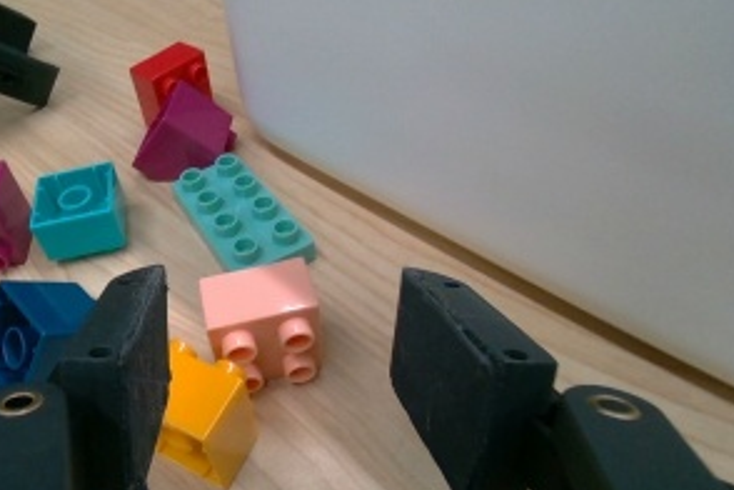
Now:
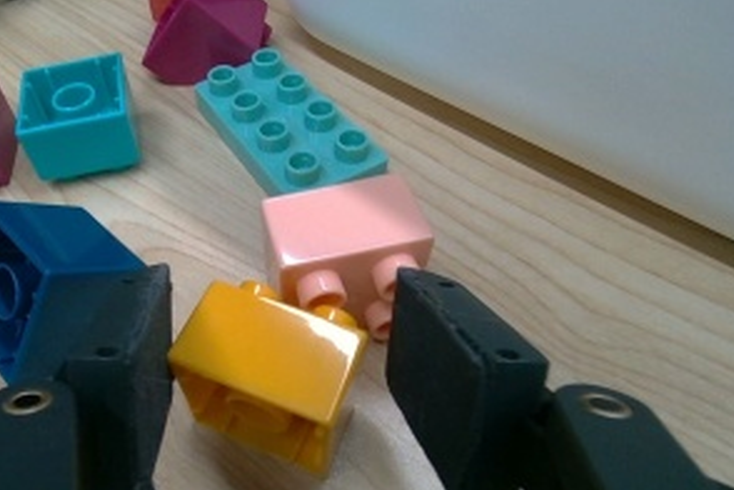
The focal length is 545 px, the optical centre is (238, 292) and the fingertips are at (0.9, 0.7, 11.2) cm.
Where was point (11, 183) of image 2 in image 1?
[26, 262]
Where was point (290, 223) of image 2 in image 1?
[218, 296]
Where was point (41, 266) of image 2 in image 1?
[39, 329]
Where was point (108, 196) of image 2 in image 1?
[100, 272]
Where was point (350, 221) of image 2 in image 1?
[262, 293]
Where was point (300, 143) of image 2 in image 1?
[246, 230]
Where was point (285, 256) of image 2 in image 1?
[212, 321]
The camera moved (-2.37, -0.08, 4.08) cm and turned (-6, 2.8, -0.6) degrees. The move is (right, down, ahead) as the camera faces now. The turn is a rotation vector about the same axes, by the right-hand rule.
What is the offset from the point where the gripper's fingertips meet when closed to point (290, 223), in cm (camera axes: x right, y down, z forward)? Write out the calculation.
Match in image 1: (218, 296)
Lens distortion: small
Without the rotation = (218, 296) rotated by (6, -2.8, 0.6) degrees = (191, 238)
Disparity in x = 191 - 290 = -99 px
Pixels from centre = 191 - 238 = -47 px
Depth = (focal length * move right - pixels from centre * move ahead) / disparity = (545 * (-2.37) - (-47) * 4.08) / (-99) = (-1291.65 - (-191.76)) / (-99) = -1099.89 / (-99) = 11.1 cm
Right of the camera = (x - centre x) * depth / focal length = (290 - 238) * 11.1 / 545 = 1.1 cm
Down from the camera = (y - centre y) * depth / focal length = (223 - 292) * 11.1 / 545 = -1.4 cm
From the fingertips = (right, down, depth) - fingertips = (1.1, -1.4, 11.1) - (0.9, 0.7, 11.2) = (0.2, -2.1, -0.1) cm
Would the fingertips close on that exact spot? no
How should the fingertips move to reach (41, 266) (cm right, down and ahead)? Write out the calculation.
Match in image 1: (39, 329)
Lens distortion: small
Without the rotation = (39, 329) rotated by (6, -2.8, 0.6) degrees = (8, 270)
Disparity in x = 8 - 41 = -33 px
Pixels from centre = 8 - 238 = -230 px
Depth = (focal length * move right - pixels from centre * move ahead) / disparity = (545 * (-2.37) - (-230) * 4.08) / (-33) = (-1291.65 - (-938.4)) / (-33) = -353.25 / (-33) = 10.7 cm
Right of the camera = (x - centre x) * depth / focal length = (41 - 238) * 10.7 / 545 = -3.9 cm
Down from the camera = (y - centre y) * depth / focal length = (266 - 292) * 10.7 / 545 = -0.5 cm
From the fingertips = (right, down, depth) - fingertips = (-3.9, -0.5, 10.7) - (0.9, 0.7, 11.2) = (-4.8, -1.2, -0.5) cm
Would the fingertips close on that exact spot? maybe
